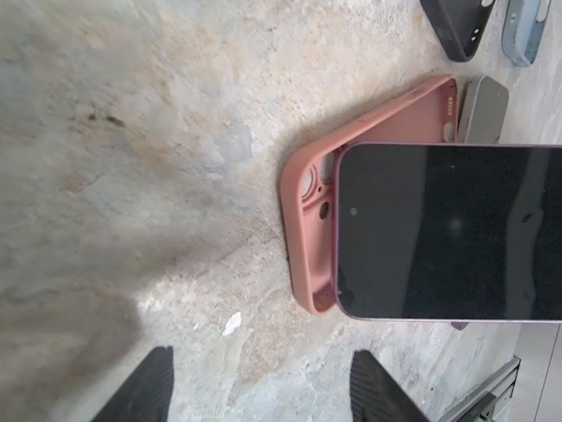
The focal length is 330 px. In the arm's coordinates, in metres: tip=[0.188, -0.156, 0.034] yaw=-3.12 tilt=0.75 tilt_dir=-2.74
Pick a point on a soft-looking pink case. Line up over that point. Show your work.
Soft-looking pink case: at (411, 120)
Where the gripper would land: (203, 315)
Offset right in the image ≈ 0.129 m
Offset up in the image ≈ 0.060 m
Image right, in the arm's axes = (cos(yaw), sin(yaw)) = (cos(-3.12), sin(-3.12)) = (-1.000, -0.022)
Image up, in the arm's axes = (-sin(yaw), cos(yaw)) = (0.022, -1.000)
Move = offset right * image right + offset up * image up = 0.129 * (-1.000, -0.022) + 0.060 * (0.022, -1.000) = (-0.128, -0.063) m
Goal = tip + move = (0.188, -0.156) + (-0.128, -0.063) = (0.060, -0.219) m
Length of the move = sqrt((-0.128)^2 + (-0.063)^2) = 0.143 m
Lined up before the move (within 0.02 m)? 0.143 >= 0.02, so no
